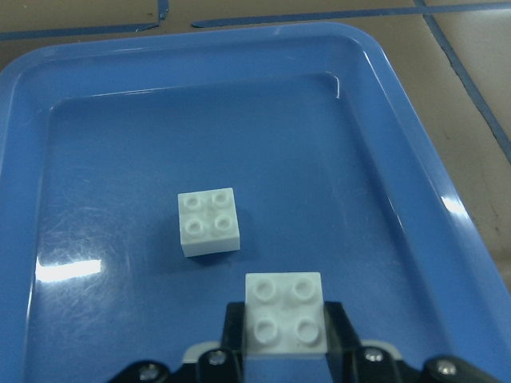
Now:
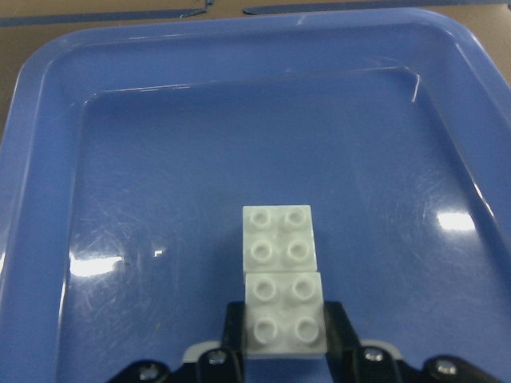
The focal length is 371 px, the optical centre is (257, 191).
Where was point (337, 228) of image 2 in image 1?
[261, 207]
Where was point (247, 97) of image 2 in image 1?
[192, 101]
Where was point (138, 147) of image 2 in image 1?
[97, 145]
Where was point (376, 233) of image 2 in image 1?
[293, 210]
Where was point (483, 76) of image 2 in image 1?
[383, 79]
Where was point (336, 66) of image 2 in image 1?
[269, 72]
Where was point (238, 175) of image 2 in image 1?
[181, 166]
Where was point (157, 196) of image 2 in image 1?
[113, 186]
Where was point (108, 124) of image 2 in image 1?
[71, 127]
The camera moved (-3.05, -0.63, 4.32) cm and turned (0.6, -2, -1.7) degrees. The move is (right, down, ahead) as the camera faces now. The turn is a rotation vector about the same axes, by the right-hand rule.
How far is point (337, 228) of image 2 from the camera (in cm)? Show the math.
Match in image 1: (261, 207)
Lens distortion: small
With the camera's turn undone = (261, 207) rotated by (-0.6, 2, 1.7) degrees = (273, 211)
Shift in x = 273 - 337 = -64 px
Pixels from centre = 273 - 257 = 16 px
Depth = (focal length * move right - pixels from centre * move ahead) / shift = (371 * (-3.05) - 16 * 4.32) / (-64) = (-1131.55 - 69.12) / (-64) = -1200.67 / (-64) = 18.8 cm
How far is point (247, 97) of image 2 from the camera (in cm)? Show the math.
Match in image 1: (192, 101)
Lens distortion: small
With the camera's turn undone = (192, 101) rotated by (-0.6, 2, 1.7) degrees = (208, 104)
Shift in x = 208 - 247 = -39 px
Pixels from centre = 208 - 257 = -49 px
Depth = (focal length * move right - pixels from centre * move ahead) / shift = (371 * (-3.05) - (-49) * 4.32) / (-39) = (-1131.55 - (-211.68)) / (-39) = -919.87 / (-39) = 23.6 cm
